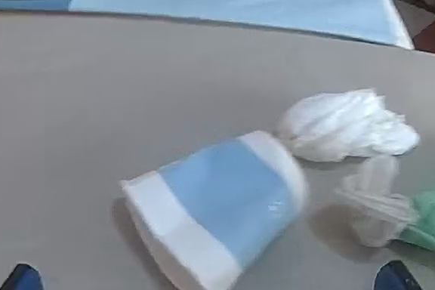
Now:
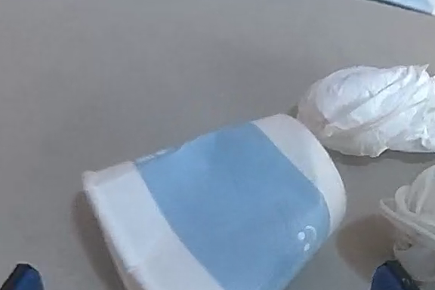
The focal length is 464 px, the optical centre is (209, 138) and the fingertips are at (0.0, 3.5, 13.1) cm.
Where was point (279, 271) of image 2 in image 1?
[261, 232]
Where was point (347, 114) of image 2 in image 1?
[310, 129]
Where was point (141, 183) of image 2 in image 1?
[163, 183]
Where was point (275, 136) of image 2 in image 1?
[254, 145]
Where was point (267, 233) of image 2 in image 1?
[250, 207]
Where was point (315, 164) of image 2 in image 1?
[282, 164]
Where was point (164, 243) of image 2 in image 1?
[180, 219]
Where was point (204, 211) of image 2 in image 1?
[205, 196]
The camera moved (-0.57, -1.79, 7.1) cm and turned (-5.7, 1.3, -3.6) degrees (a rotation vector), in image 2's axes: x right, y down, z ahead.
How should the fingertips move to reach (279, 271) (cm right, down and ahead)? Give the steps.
In image 1: (261, 232)
Lens distortion: small
Corrected for the turn = (261, 232) rotated by (5.7, -1.3, 3.6) degrees = (245, 187)
Parallax in y = 187 - 271 = -84 px
Pixels from centre = 187 - 138 = 49 px
Depth = (focal length * move down - pixels from centre * move ahead) / parallax = (464 * (-1.79) - 49 * 7.1) / (-84) = (-830.56 - 347.9) / (-84) = -1178.46 / (-84) = 14.0 cm
Right of the camera: about 2.2 cm
Down from the camera: about 4.2 cm
From the fingertips = (right, down, depth) - fingertips = (2.2, 4.2, 14.0) - (0.0, 3.5, 13.1) = (2.2, 0.7, 0.9) cm
Between the fingers? maybe
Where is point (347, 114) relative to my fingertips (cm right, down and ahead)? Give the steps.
In image 1: (310, 129)
Lens distortion: small
Corrected for the turn = (310, 129) rotated by (5.7, -1.3, 3.6) degrees = (301, 89)
Parallax in x = 301 - 347 = -46 px
Pixels from centre = 301 - 209 = 92 px
Depth = (focal length * move right - pixels from centre * move ahead) / parallax = (464 * (-0.57) - 92 * 7.1) / (-46) = (-264.48 - 653.2) / (-46) = -917.68 / (-46) = 19.9 cm
Right of the camera: about 6.1 cm
Down from the camera: about -1.1 cm
From the fingertips = (right, down, depth) - fingertips = (6.1, -1.1, 19.9) - (0.0, 3.5, 13.1) = (6.1, -4.6, 6.8) cm
Between the fingers? no
